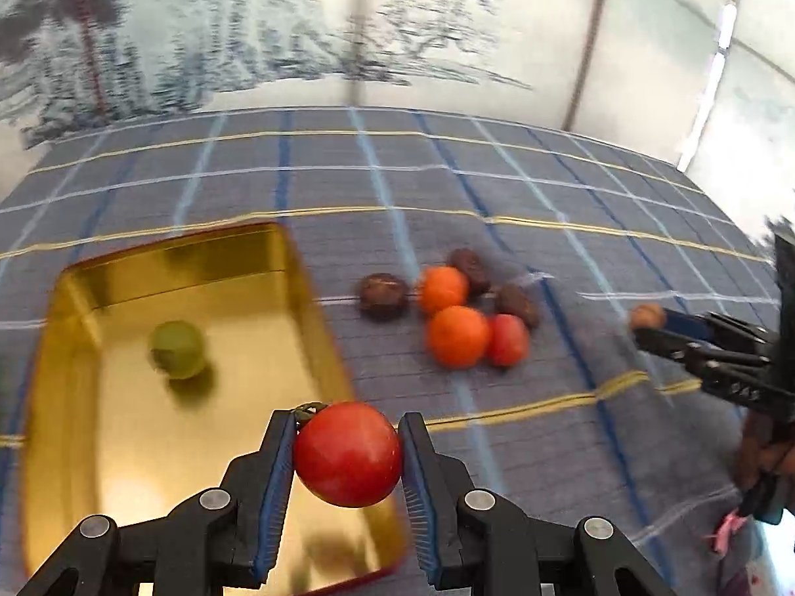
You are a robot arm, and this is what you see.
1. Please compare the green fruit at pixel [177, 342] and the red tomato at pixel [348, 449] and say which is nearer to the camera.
The red tomato
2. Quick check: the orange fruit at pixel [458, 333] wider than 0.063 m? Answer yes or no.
No
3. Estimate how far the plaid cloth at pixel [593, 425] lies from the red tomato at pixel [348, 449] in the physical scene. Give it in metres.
Approx. 0.220 m
